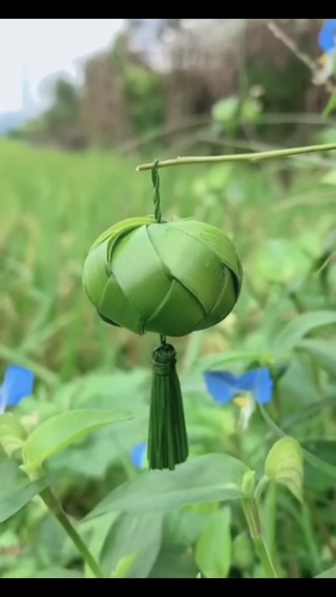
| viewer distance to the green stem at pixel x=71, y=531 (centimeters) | 35.2 |
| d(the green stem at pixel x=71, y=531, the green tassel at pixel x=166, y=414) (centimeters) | 5.0 |
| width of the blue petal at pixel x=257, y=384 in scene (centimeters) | 1.0 |
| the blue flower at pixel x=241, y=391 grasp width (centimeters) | 2.2 |
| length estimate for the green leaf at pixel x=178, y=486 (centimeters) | 5.1 |
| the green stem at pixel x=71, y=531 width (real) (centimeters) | 0.3 |
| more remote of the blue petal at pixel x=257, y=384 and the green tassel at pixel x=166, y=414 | blue petal |
